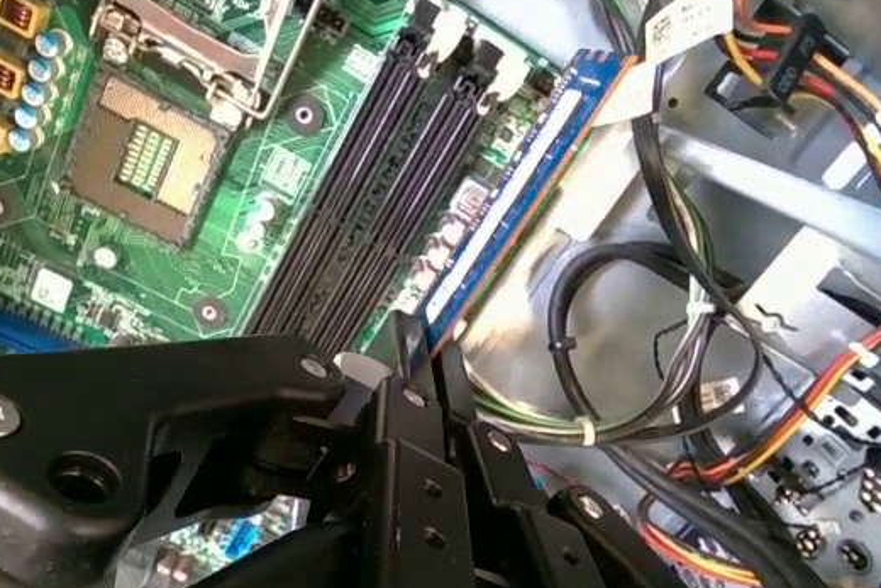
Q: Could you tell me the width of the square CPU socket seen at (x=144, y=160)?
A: around 1.6 inches
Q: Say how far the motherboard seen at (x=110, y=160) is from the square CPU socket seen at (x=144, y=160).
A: around 0.4 inches
